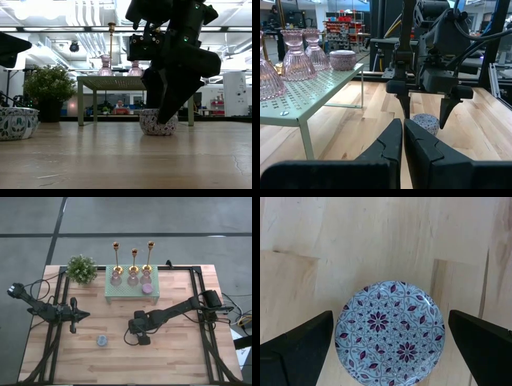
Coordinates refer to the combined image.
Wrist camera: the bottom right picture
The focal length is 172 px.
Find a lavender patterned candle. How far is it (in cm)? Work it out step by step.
Pixel: (390, 330)
Edge pixels: (335, 333), (444, 333)
Span in the image = 444 - 335 = 109 px
Actual span ~ 5.8 cm
Depth = focal length * actual span / span in the image = 172 * 5.8 / 109 = 9.2 cm
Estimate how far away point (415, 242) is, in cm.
13.3
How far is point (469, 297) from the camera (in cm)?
13.8
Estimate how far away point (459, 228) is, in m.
0.135
